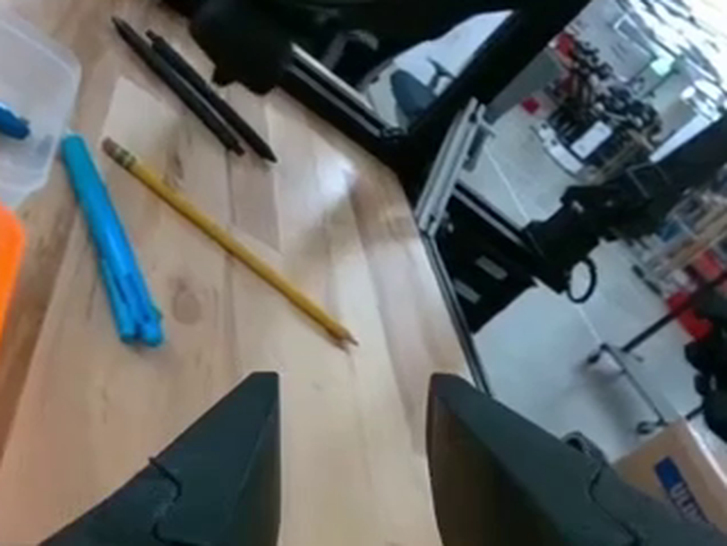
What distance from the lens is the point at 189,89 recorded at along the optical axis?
1.768 ft

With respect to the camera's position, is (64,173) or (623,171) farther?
(623,171)

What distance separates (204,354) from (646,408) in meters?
3.970

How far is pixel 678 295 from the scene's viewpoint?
4401 millimetres

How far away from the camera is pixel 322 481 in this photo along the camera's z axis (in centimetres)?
34.3

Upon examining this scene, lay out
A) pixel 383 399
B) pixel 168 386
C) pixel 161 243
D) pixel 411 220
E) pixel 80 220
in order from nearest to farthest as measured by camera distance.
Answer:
pixel 168 386 < pixel 80 220 < pixel 161 243 < pixel 383 399 < pixel 411 220

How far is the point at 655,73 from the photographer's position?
4.837 m

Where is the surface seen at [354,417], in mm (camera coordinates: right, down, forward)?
(-6, 79, 402)

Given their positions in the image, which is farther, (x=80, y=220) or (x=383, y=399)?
(x=383, y=399)

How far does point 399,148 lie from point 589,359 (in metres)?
3.426

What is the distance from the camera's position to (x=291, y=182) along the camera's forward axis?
1.895 ft

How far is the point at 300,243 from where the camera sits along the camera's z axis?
507mm

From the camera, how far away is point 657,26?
4.888 metres

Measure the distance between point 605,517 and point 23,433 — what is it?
0.225 meters

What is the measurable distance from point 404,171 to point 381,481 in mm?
478

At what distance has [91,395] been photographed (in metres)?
0.275

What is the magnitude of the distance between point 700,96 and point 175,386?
5005mm

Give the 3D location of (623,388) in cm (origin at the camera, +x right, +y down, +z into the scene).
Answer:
(137.2, 61.5, 401.3)

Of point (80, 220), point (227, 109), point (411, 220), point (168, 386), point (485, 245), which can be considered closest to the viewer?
point (168, 386)

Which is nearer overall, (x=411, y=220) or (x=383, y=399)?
(x=383, y=399)

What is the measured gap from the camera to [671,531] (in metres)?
0.063

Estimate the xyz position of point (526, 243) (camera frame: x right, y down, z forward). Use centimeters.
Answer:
(19.4, -3.5, 90.7)

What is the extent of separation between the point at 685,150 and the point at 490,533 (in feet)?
2.739
